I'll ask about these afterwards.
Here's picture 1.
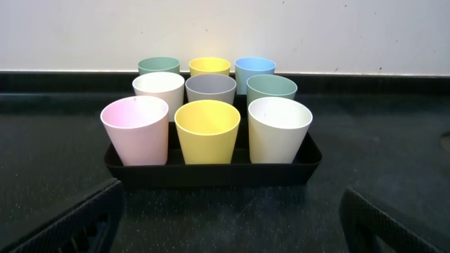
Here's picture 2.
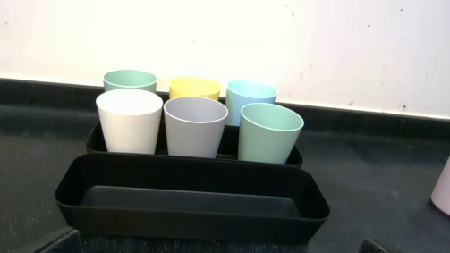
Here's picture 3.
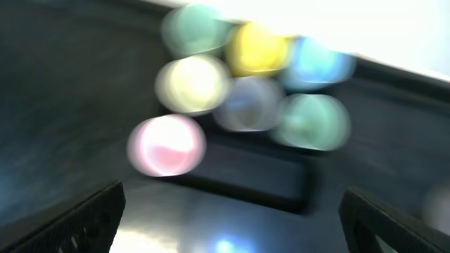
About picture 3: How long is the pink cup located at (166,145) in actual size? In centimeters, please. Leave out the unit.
12.1
